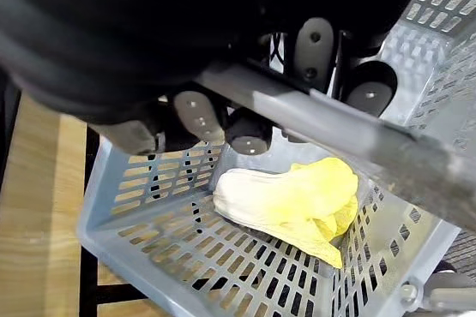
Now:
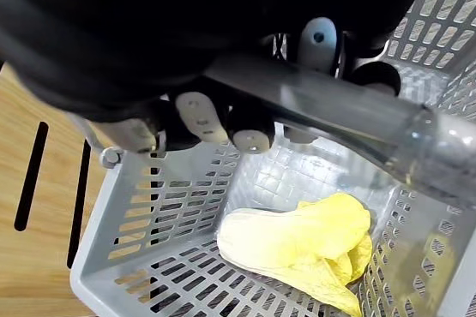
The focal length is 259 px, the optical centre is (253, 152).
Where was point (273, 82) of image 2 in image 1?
moved
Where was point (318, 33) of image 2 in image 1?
on the gripper
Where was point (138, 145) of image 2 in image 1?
on the gripper
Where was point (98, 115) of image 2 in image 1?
on the gripper
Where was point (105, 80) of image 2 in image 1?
on the gripper
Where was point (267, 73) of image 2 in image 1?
moved
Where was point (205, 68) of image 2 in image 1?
on the gripper
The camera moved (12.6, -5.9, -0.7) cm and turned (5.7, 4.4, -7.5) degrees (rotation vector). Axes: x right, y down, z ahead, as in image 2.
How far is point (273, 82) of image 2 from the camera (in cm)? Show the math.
Same point in image 1: it moved, so can't triangulate
Depth ≈ 7.1 cm
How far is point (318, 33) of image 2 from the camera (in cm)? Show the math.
Same point in image 1: it moves with the camera, so can't triangulate
Depth ≈ 6.8 cm
